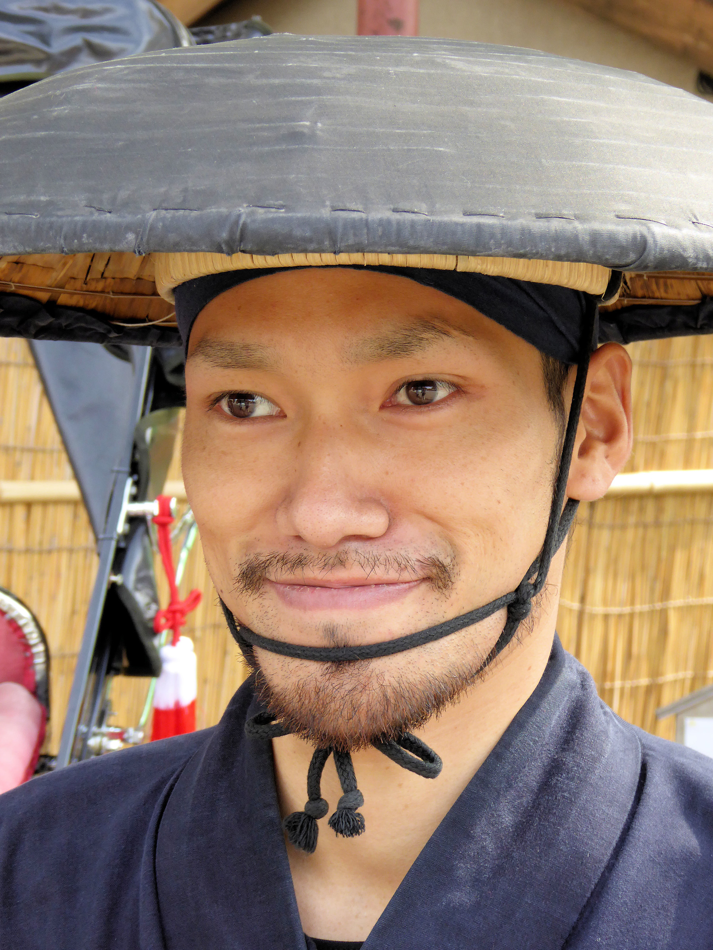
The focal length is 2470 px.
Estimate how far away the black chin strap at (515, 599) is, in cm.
94.5
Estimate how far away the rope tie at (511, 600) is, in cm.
94.5
